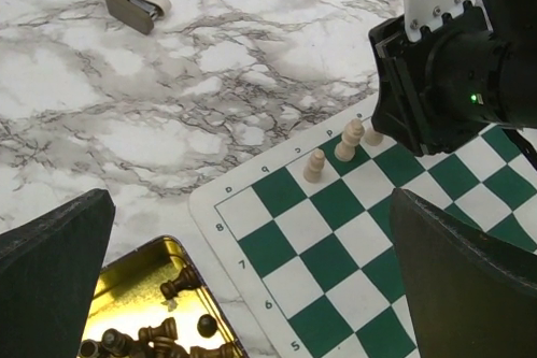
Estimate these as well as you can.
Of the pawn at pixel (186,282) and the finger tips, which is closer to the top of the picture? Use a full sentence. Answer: The finger tips are nearer the top of the picture than the pawn at pixel (186,282).
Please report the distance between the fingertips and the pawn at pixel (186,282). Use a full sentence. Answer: Measured from the fingertips, the pawn at pixel (186,282) is 23.3 cm away.
